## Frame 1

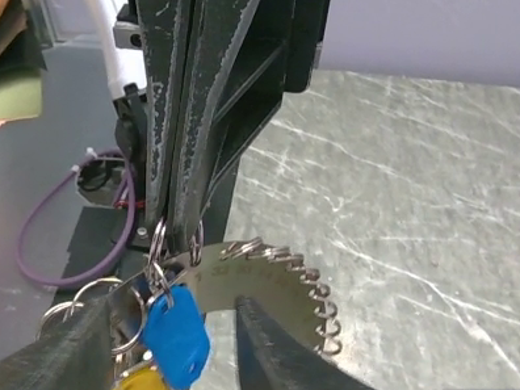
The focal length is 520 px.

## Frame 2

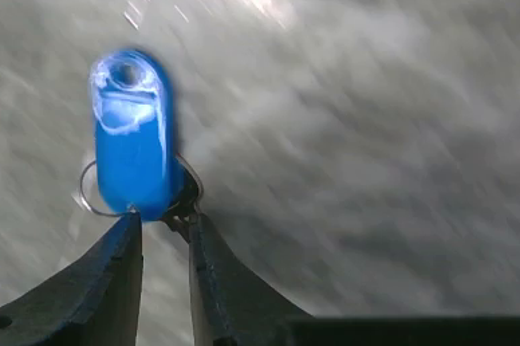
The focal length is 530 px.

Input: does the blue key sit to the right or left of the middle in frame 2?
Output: left
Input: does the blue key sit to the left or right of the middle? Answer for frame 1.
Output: left
